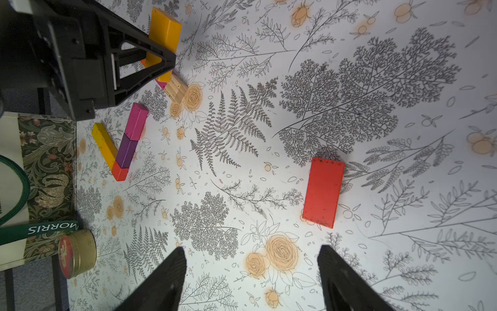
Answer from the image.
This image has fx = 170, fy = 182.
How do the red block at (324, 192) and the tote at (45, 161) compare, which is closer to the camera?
Pretty sure it's the red block.
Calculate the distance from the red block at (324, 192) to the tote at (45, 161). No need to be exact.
Around 25 in, point to point.
